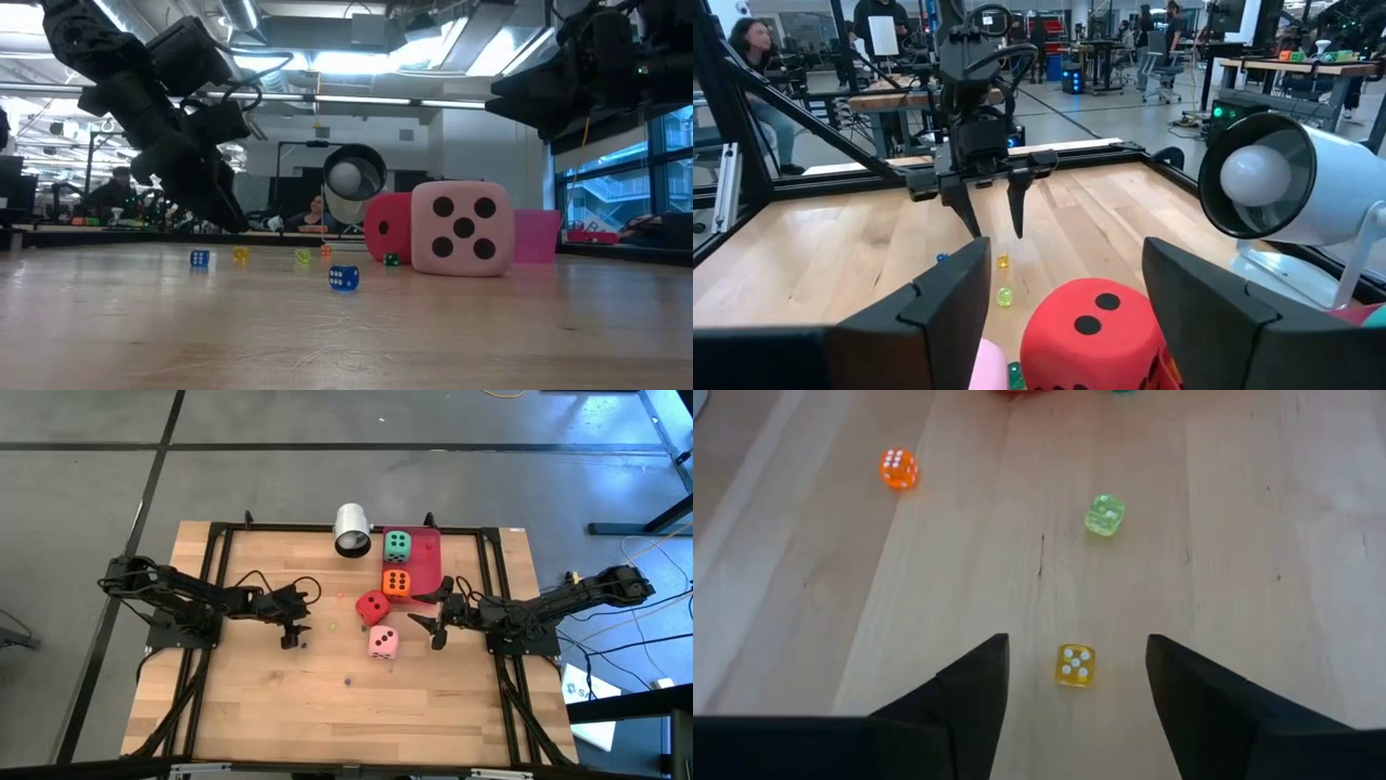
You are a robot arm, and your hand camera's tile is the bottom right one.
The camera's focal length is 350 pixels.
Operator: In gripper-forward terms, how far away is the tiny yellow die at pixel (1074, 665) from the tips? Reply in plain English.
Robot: For the fingertips to be even with the tiny yellow die at pixel (1074, 665), the arm must advance 28 mm.
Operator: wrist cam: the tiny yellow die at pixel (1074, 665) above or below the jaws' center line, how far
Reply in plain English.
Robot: In the eye-in-hand camera, the up/down gap between the gripper's aim and the tiny yellow die at pixel (1074, 665) is 23 mm down.
